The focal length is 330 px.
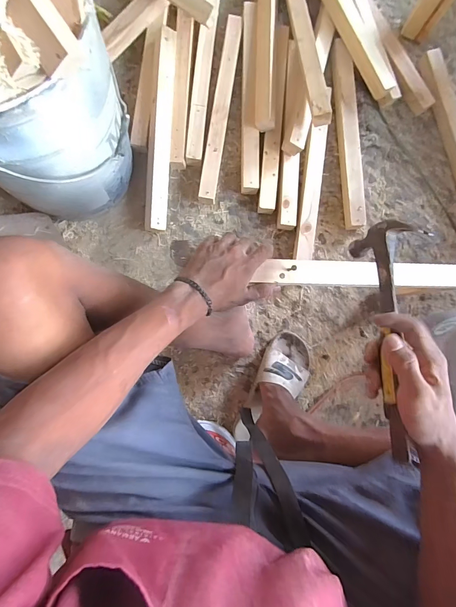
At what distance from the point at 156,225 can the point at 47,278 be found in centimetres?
36.7

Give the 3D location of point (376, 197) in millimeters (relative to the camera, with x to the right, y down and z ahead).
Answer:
(352, -251, 771)

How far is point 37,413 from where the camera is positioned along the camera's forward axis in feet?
0.904

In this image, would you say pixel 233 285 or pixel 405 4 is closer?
pixel 233 285

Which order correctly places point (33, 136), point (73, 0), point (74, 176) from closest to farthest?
point (73, 0) → point (33, 136) → point (74, 176)

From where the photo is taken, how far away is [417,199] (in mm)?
769

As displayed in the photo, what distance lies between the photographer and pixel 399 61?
762 mm

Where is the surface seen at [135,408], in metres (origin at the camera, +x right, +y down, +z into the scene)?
(-0.108, 0.122, 0.379)

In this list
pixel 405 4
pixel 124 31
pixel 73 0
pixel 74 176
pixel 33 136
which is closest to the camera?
pixel 73 0

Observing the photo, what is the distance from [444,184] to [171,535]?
2.956ft

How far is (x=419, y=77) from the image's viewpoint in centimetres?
75.7

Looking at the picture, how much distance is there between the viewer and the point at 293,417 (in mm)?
564

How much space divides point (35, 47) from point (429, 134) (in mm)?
841

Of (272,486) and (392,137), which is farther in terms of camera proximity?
(392,137)

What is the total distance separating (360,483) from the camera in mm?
415

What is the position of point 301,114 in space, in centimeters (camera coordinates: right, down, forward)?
(15.6, -40.2, 69.2)

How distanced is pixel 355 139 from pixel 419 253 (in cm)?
29.8

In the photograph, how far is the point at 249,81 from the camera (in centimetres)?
72.2

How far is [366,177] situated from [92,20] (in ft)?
2.036

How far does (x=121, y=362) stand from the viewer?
334mm

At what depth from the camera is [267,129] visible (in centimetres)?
71.3

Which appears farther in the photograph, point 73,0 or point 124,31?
point 124,31

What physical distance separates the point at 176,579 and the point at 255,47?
91.8 centimetres
